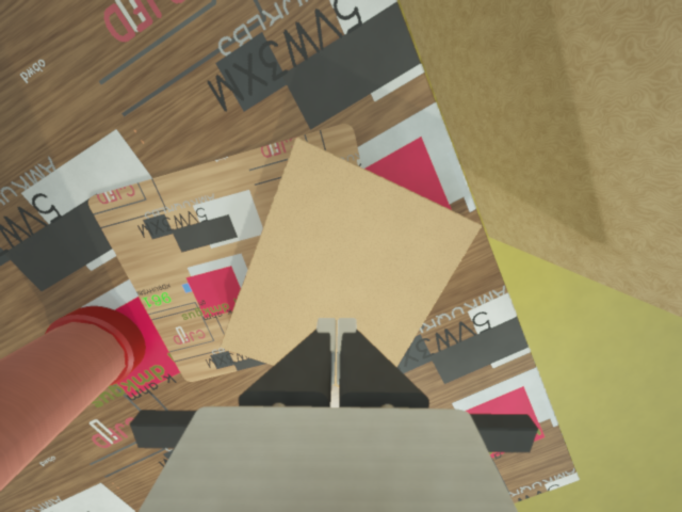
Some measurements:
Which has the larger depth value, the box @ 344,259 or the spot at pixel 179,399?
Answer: spot at pixel 179,399
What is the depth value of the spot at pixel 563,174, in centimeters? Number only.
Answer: 61.8
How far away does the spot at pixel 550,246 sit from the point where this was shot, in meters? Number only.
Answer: 0.796
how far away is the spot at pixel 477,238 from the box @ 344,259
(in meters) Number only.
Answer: 0.145
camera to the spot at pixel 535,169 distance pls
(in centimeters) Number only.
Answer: 69.4
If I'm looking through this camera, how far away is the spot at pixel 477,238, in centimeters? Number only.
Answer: 27.6
